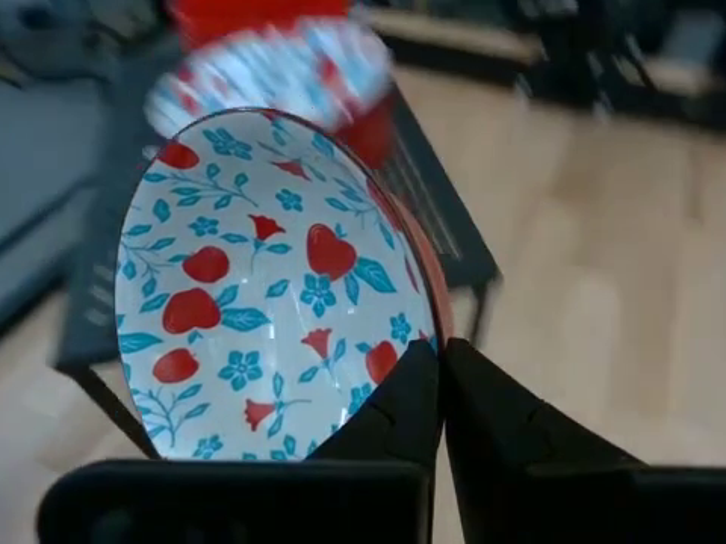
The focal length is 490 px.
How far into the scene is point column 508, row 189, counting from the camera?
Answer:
57.0 centimetres
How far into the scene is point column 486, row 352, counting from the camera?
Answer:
42.0 centimetres
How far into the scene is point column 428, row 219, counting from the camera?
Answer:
30.0 centimetres
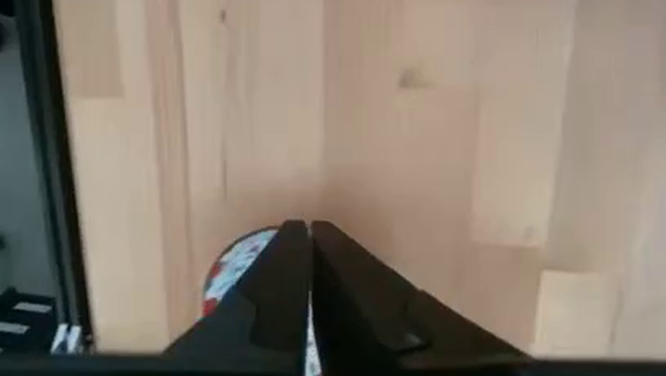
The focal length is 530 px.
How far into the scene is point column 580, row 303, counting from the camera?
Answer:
36.5 centimetres
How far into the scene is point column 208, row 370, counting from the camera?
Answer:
3.5 centimetres
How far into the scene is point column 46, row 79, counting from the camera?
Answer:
35.5 centimetres
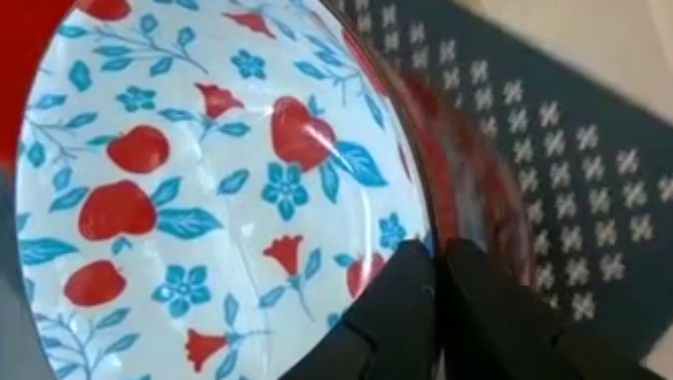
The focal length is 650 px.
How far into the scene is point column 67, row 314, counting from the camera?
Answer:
16.2 centimetres
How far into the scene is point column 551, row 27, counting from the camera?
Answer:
40.7 centimetres
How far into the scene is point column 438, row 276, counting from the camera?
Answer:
9.2 centimetres
